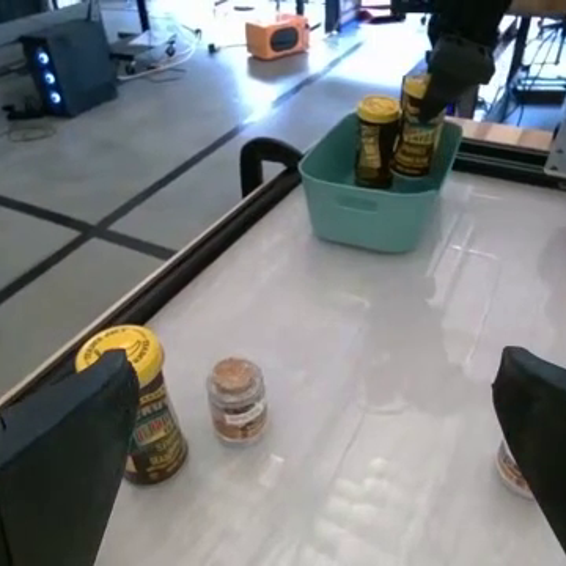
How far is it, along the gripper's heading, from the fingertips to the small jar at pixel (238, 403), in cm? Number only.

20.1

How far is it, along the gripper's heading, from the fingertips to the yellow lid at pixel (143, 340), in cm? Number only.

18.1

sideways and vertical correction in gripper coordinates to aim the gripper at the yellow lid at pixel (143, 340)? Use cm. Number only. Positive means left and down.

(8.6, 7.9)

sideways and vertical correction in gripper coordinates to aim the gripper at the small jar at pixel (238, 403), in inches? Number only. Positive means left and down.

(1.2, 5.3)

